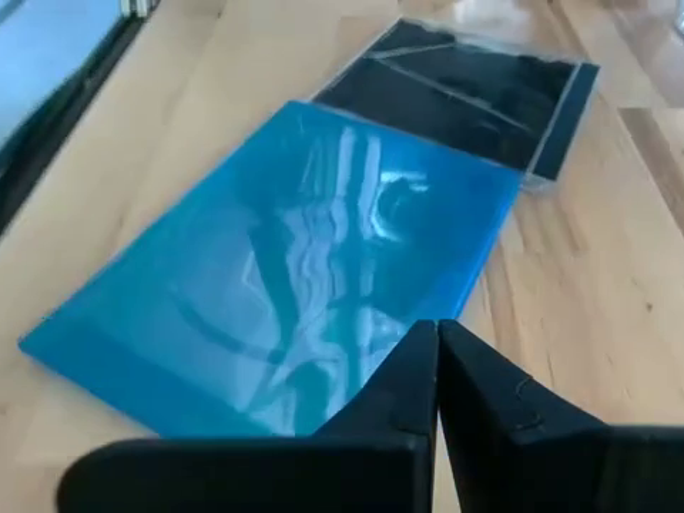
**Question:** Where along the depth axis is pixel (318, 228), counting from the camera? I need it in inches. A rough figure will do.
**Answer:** 8in

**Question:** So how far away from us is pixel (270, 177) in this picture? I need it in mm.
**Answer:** 233mm

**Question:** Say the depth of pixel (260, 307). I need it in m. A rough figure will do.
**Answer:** 0.18m

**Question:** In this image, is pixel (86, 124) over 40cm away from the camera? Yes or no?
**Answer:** No

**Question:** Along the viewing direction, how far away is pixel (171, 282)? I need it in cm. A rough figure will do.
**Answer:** 19cm

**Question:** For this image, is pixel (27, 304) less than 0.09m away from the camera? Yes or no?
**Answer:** No

